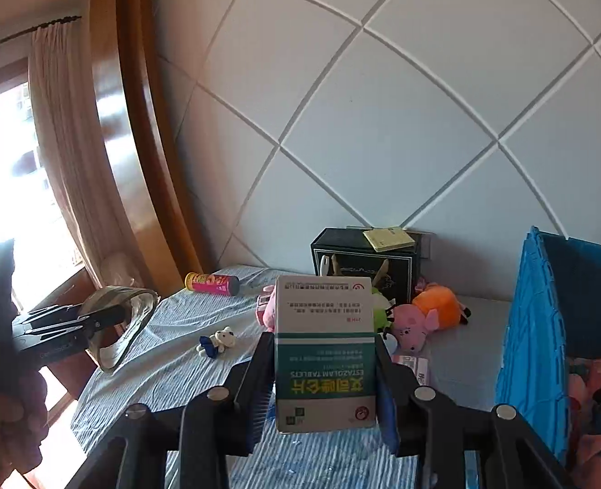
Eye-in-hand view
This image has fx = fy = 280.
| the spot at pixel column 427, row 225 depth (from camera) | 69 centimeters |
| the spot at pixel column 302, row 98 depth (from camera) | 70 centimeters |
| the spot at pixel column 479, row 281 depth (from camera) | 67 centimeters |
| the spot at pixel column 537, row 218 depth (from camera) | 51 centimeters |
